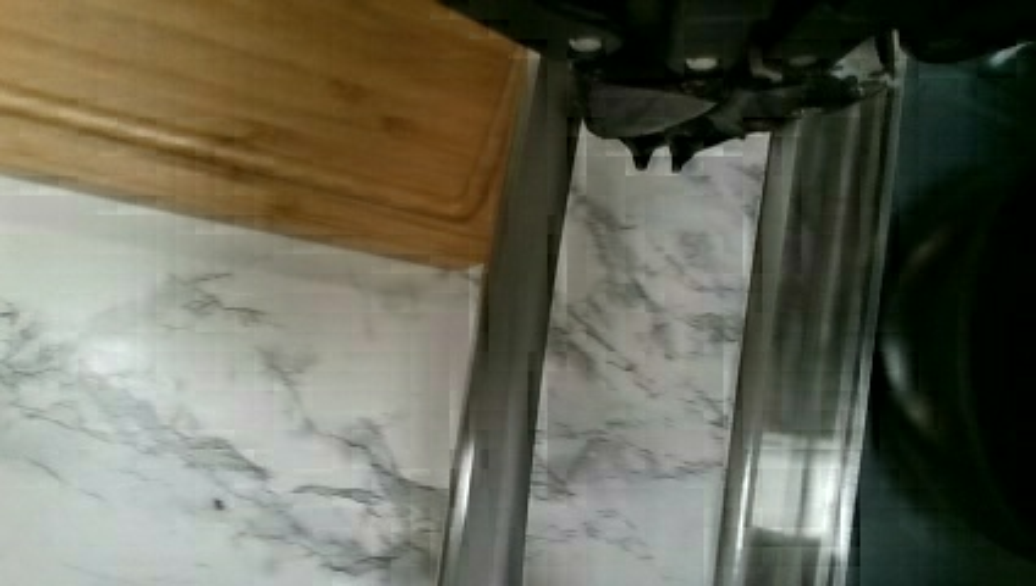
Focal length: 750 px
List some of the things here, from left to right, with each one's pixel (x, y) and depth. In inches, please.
wooden cutting board: [377, 125], 10.5 in
silver metal strip: [797, 433], 12.1 in
black stove: [946, 496], 11.3 in

